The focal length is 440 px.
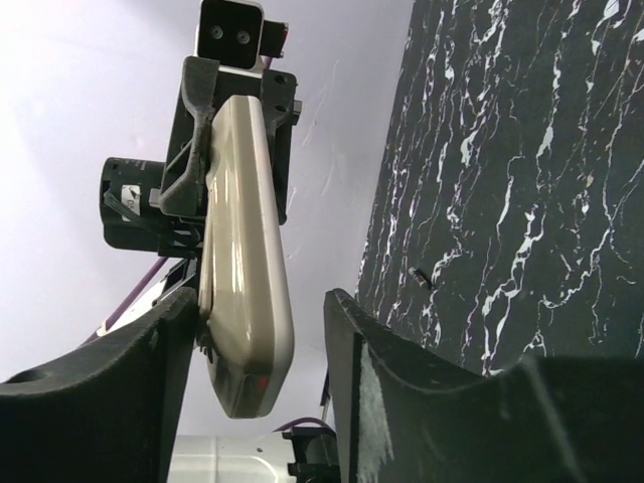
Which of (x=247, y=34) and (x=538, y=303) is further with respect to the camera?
(x=538, y=303)

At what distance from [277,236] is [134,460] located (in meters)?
0.076

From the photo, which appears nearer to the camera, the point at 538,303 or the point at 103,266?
the point at 538,303

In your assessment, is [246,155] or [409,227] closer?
[246,155]

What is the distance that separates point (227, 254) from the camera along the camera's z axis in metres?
0.136

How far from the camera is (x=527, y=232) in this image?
0.413m

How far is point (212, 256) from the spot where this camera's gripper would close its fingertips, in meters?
0.021

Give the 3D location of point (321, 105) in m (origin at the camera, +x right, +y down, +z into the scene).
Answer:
(-0.003, -0.236, 0.761)

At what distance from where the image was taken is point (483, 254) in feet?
1.531

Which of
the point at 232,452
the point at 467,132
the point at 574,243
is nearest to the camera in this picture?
the point at 574,243

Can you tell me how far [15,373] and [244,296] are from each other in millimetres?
761

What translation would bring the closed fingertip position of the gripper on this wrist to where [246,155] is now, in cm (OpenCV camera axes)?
(-0.7, -5.1, 1.3)

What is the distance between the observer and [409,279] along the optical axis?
1.997ft

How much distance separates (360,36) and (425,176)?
315mm

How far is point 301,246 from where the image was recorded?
774 mm

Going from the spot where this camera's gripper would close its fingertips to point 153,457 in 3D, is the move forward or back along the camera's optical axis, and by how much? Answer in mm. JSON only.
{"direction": "back", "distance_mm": 55}

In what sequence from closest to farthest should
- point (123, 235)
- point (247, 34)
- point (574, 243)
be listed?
point (247, 34) < point (123, 235) < point (574, 243)

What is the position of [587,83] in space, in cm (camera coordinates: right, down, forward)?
(21.8, -13.1, 38.2)

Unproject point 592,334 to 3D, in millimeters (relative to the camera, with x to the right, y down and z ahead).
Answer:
(194, 67, 332)

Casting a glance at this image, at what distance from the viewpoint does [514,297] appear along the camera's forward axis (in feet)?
1.351

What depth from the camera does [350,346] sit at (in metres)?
0.095

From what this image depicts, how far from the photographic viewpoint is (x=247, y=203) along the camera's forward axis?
0.473 feet

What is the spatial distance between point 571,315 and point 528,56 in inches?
10.42

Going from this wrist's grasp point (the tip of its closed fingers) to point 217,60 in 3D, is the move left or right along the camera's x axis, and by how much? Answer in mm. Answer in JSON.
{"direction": "left", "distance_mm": 43}

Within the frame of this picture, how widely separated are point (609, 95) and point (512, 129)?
0.106 meters

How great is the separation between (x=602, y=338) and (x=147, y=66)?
69.5 centimetres

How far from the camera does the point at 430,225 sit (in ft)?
1.908
